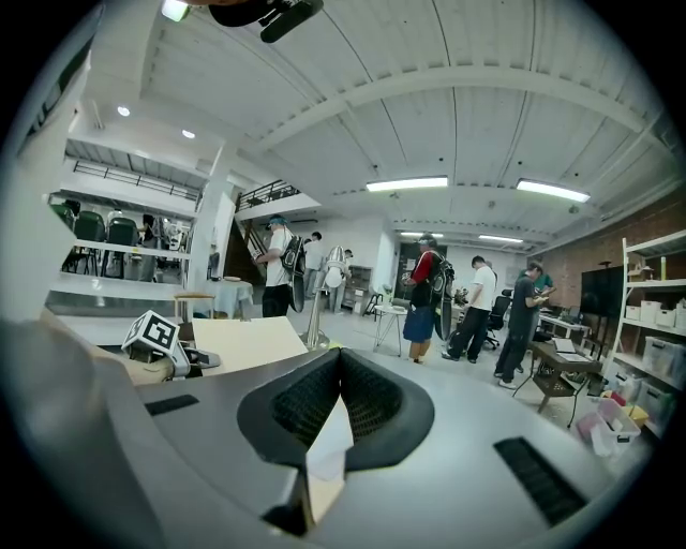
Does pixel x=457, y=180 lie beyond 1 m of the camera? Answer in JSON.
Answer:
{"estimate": true}
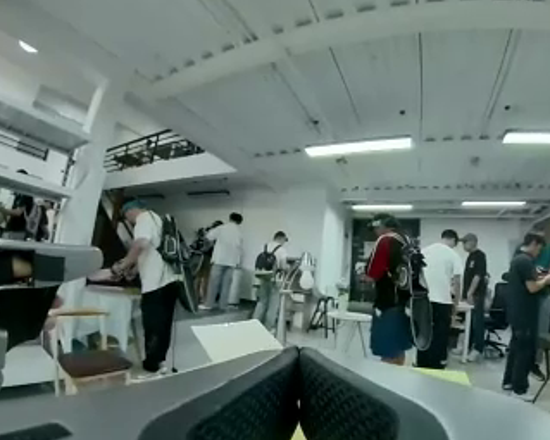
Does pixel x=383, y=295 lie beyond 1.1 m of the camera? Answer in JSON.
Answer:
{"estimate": true}
